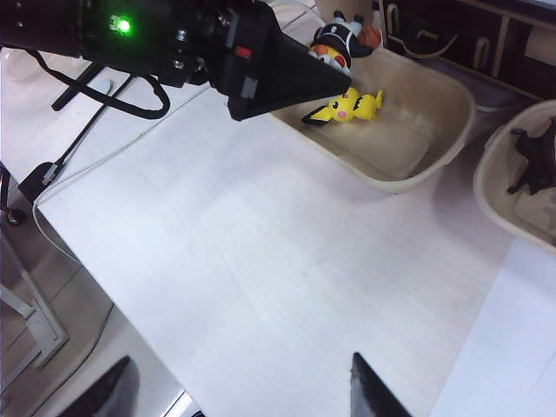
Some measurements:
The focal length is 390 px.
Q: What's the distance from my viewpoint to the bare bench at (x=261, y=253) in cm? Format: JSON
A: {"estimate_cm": 36.6}
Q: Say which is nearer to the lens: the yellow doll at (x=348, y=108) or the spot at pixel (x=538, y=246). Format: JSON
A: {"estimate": "spot at pixel (x=538, y=246)"}
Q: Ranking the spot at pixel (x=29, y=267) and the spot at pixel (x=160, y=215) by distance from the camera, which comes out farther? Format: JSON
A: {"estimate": "spot at pixel (x=29, y=267)"}
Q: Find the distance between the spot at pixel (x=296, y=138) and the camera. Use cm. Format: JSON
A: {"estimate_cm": 40.8}
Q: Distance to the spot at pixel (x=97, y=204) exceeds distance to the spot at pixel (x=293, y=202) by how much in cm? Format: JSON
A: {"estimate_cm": 7.8}
